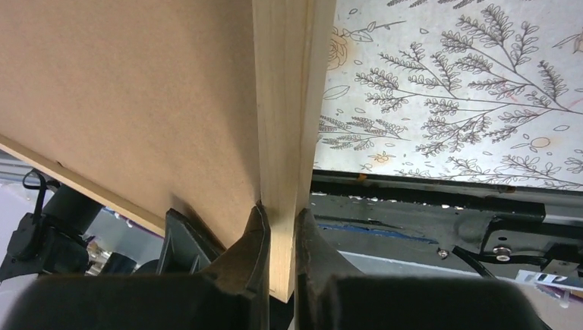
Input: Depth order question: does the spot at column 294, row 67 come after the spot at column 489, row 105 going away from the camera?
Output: No.
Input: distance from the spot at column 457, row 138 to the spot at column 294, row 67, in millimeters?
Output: Approximately 172 mm.
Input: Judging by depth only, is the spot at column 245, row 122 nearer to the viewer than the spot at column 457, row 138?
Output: Yes.
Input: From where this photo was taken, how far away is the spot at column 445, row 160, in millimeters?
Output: Approximately 230 mm.
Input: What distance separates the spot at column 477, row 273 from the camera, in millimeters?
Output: Approximately 327 mm.
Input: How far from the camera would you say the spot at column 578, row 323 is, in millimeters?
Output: Approximately 362 mm.
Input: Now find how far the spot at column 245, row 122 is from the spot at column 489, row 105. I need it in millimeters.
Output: Approximately 150 mm.
